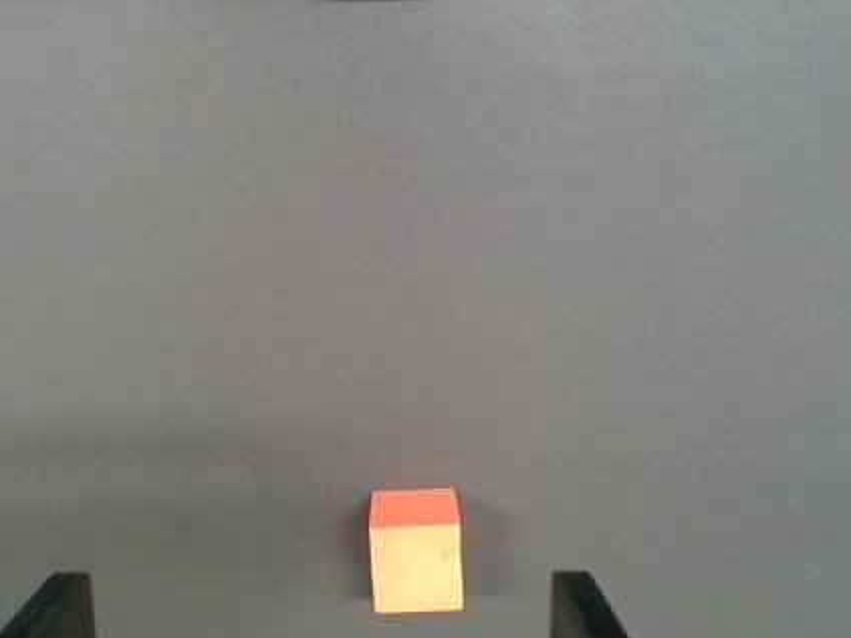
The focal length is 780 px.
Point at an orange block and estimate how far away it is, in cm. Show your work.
Location: (418, 578)
Edges: (413, 491), (418, 610)
Apparent size = sqrt((418 - 413)**2 + (610 - 491)**2) = 119 px
True size ~ 8.1 cm
Distance = focal length * true size / apparent size = 780 * 8.1 / 119 = 53.1 cm
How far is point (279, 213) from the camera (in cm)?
53.9
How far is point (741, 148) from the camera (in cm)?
51.8
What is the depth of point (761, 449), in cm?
55.3
